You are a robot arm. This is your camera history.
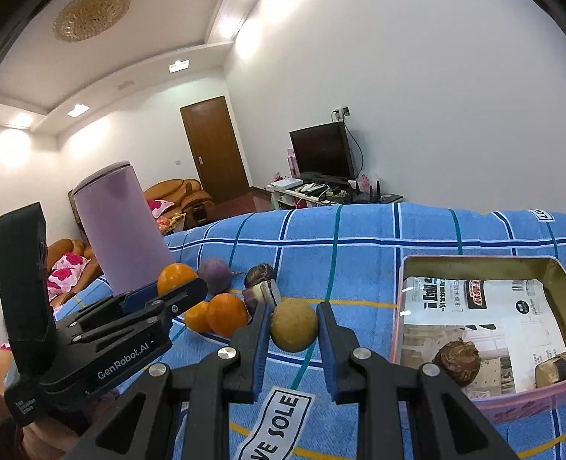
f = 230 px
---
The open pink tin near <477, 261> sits 17.2 centimeters from the camera.
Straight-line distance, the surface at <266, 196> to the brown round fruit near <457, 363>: 404.8 centimeters.
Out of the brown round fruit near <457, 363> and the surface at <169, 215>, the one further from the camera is the surface at <169, 215>.
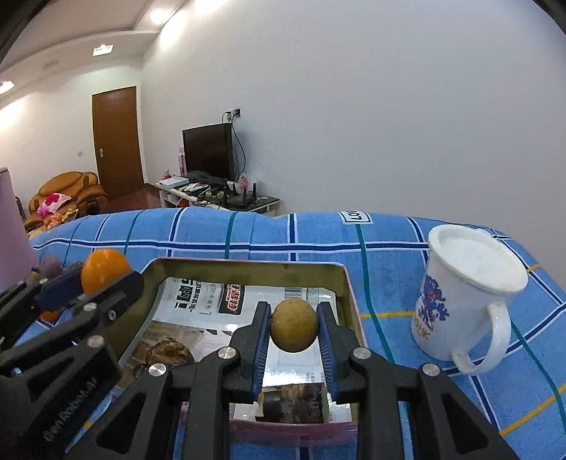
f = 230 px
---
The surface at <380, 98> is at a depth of 93.1 centimeters.
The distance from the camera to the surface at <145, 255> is 26.7 centimeters.
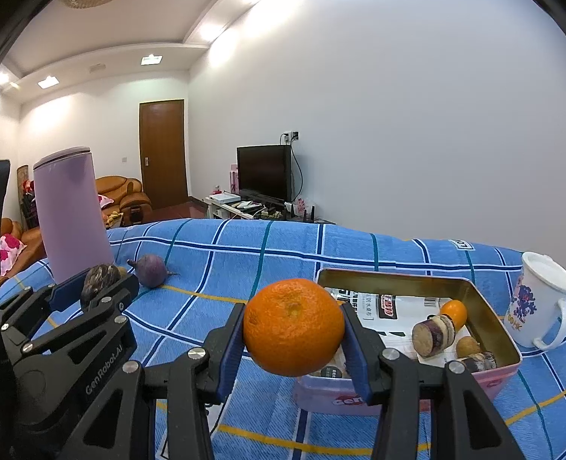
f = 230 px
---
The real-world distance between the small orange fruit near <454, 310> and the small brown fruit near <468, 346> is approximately 5.0 centimeters.
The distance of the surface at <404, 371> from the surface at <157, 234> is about 41.2 centimeters.
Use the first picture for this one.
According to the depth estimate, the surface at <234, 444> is 11.0 centimeters from the camera.
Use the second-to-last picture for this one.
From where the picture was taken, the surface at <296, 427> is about 8.3 centimeters away.
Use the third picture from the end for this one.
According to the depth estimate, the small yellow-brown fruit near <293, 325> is 9.7 centimeters from the camera.
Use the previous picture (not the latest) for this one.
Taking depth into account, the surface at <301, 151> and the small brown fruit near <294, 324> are 138.2 centimeters apart.
